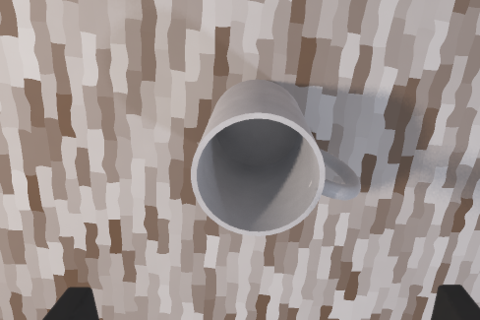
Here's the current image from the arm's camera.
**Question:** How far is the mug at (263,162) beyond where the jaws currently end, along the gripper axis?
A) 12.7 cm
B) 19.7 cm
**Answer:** B) 19.7 cm

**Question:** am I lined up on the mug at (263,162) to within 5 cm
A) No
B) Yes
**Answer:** B) Yes

